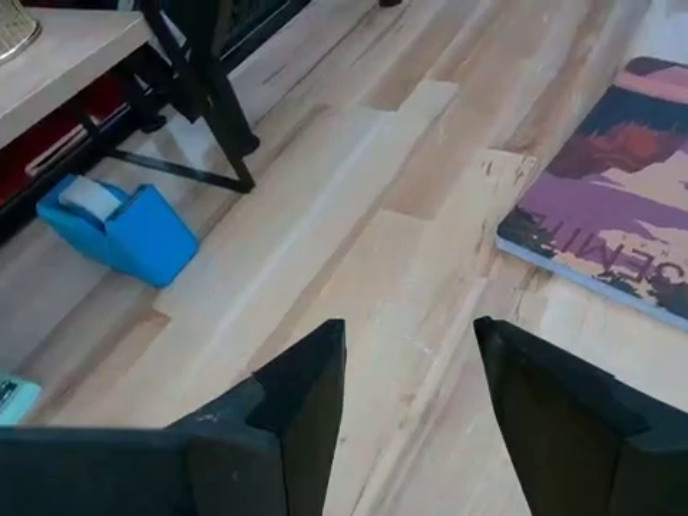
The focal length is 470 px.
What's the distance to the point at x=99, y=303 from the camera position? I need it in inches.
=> About 13.9 inches from the camera.
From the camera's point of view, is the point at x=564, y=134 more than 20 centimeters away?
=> yes
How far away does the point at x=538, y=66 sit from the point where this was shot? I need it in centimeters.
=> 39.8 centimeters or so.
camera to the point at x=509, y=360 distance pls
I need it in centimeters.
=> That's 8.3 centimeters.
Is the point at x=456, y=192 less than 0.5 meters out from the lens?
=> yes
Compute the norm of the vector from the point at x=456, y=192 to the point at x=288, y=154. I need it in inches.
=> roughly 6.2 inches
